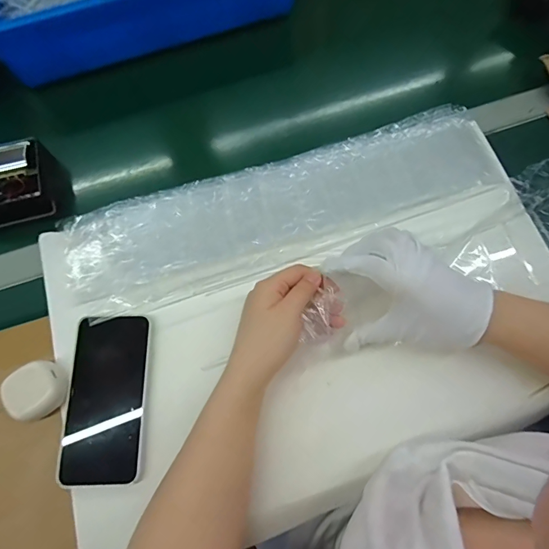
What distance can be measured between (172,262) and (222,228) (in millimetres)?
64

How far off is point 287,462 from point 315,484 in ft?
0.111

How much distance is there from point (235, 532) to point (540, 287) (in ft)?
1.287

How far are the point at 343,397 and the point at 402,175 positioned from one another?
256 millimetres

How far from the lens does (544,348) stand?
353 millimetres

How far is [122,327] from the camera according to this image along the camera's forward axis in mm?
393

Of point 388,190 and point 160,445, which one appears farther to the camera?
point 388,190

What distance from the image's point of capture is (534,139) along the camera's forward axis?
0.469 metres

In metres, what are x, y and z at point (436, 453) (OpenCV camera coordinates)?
(0.135, 0.148, 0.317)

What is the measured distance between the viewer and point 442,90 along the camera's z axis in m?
0.816

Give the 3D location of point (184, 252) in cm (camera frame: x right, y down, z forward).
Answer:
(-9.6, -2.4, 40.7)

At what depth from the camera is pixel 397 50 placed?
0.744 metres

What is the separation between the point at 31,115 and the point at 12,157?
4.88 inches

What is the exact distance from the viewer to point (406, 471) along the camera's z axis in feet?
1.032

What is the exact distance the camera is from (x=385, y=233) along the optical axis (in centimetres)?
35.8

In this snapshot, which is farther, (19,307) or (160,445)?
(19,307)

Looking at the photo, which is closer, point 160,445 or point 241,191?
point 160,445

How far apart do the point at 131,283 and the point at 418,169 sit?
0.345 meters

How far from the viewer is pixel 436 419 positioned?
392 millimetres

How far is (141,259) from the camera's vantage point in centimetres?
40.6

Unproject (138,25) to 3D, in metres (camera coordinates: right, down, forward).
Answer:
(-0.184, -0.337, 0.507)
